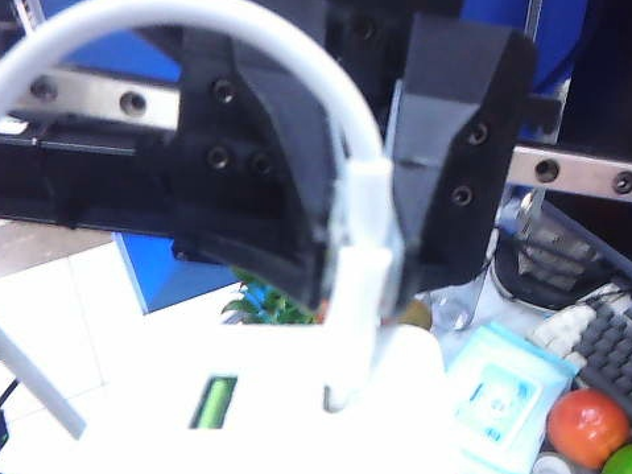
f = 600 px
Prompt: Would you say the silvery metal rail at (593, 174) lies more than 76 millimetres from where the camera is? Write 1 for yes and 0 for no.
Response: 1

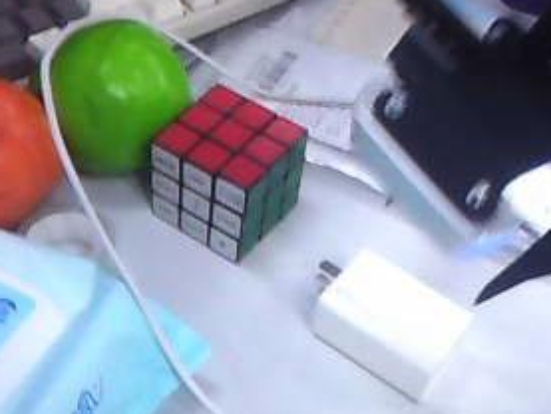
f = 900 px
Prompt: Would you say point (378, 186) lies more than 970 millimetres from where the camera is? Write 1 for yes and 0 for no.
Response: 0

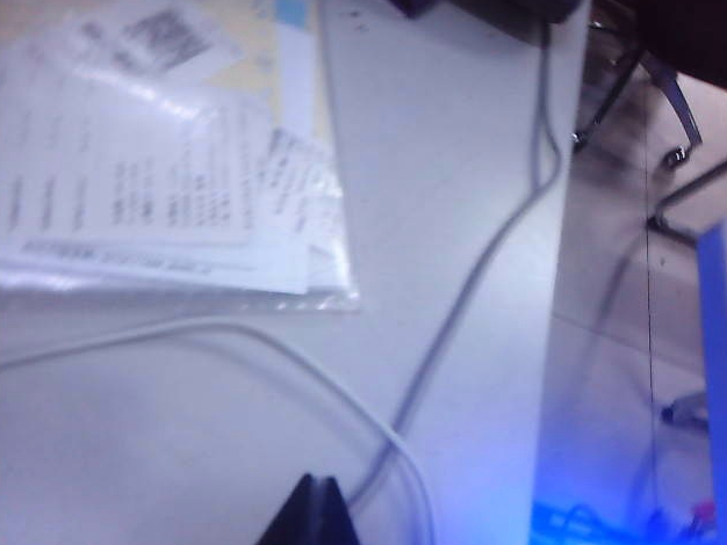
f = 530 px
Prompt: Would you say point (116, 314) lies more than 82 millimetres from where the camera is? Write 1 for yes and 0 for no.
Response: 1

